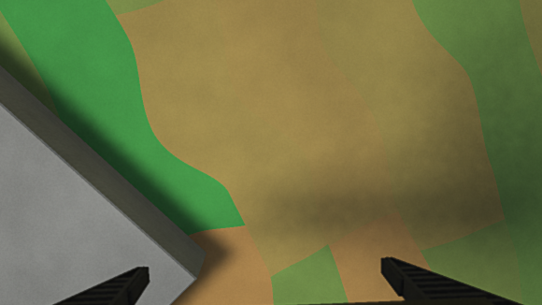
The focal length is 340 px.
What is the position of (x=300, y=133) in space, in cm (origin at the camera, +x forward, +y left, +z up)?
(21.3, -1.8, 1.2)

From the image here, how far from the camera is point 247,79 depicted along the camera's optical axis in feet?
0.68

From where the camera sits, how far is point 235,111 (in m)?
0.21

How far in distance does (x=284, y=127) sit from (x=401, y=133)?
0.07 metres

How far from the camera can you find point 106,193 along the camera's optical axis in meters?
0.18

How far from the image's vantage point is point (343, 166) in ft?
0.71

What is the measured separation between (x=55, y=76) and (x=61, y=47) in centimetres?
1.8

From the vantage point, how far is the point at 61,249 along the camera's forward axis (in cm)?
18.0

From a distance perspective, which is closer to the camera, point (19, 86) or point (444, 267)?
point (19, 86)

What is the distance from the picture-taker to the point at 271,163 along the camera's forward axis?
0.704 ft

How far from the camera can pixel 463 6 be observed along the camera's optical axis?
207mm

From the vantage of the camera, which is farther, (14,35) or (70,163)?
(14,35)

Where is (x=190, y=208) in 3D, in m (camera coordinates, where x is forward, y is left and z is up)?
(0.216, 0.051, -0.035)

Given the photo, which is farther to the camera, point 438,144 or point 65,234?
point 438,144

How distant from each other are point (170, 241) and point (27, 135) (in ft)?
0.30

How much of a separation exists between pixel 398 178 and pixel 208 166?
120 mm

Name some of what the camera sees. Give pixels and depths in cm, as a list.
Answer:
- box (52,210): 17.8 cm

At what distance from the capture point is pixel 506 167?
8.65 inches
